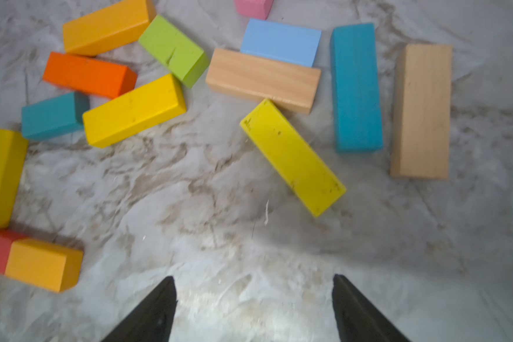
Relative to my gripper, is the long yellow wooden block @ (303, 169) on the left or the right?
right
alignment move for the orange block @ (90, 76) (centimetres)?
left by 15.4, up by 8.3
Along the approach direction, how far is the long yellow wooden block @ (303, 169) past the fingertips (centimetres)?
6.8
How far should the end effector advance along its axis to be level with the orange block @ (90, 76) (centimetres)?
13.7
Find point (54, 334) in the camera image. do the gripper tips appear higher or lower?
higher
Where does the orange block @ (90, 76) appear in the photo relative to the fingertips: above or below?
above
